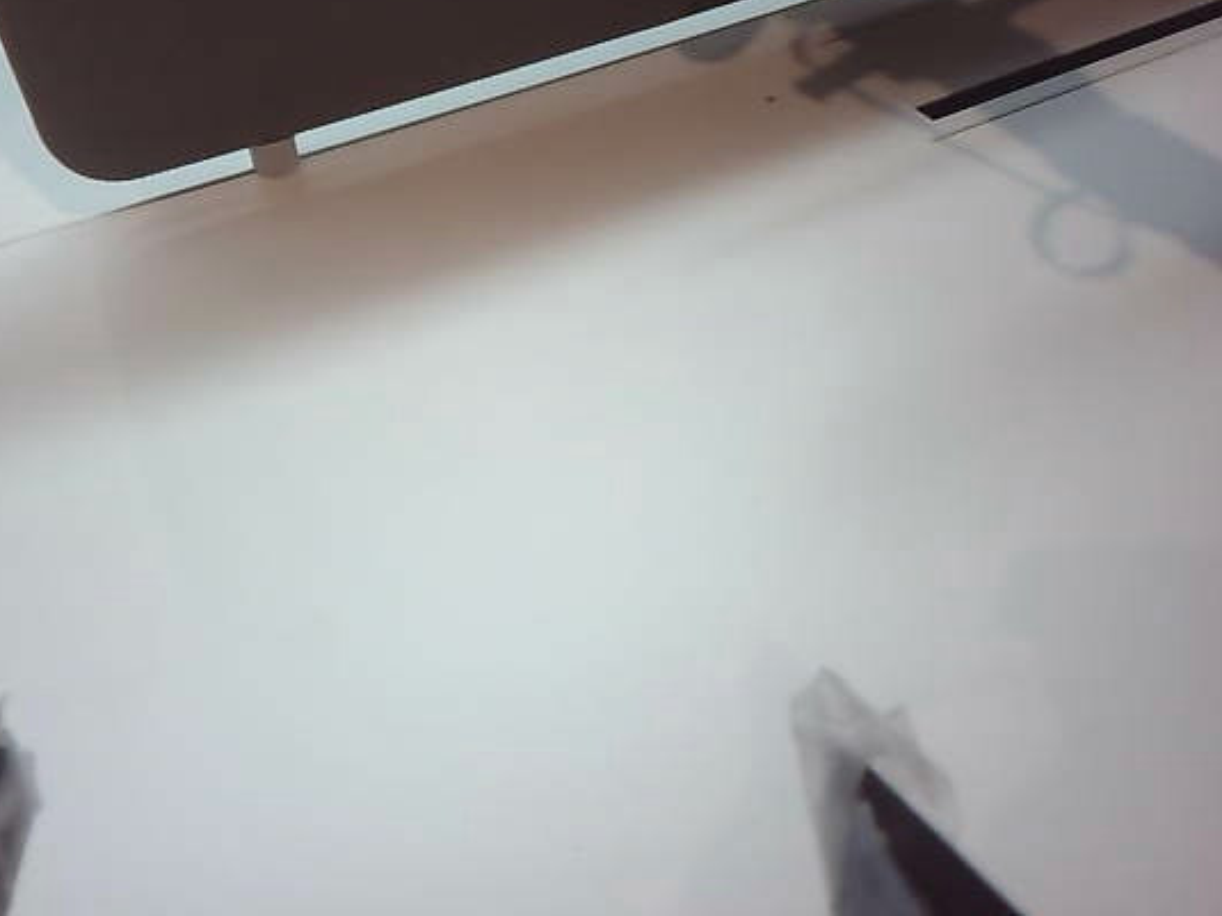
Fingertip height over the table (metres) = 0.218
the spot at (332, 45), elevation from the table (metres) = 0.066
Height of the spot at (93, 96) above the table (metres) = 0.071
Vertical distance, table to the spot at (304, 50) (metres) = 0.067
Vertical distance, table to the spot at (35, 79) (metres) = 0.084
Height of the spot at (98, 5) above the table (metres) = 0.111
